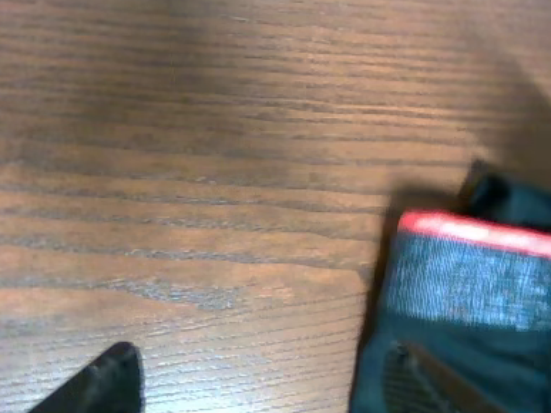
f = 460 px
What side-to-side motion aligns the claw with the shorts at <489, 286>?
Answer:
Right: 10.7 cm.
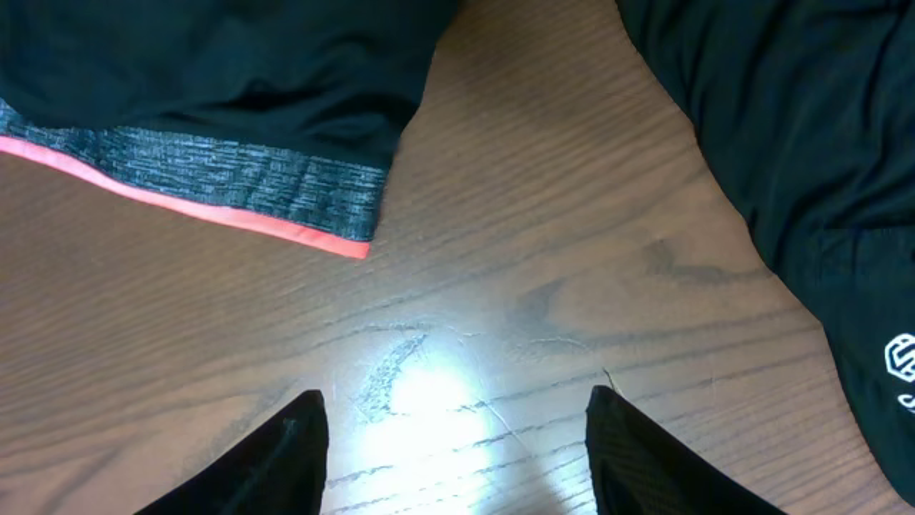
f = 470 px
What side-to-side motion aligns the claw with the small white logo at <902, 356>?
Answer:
Right: 22.2 cm.
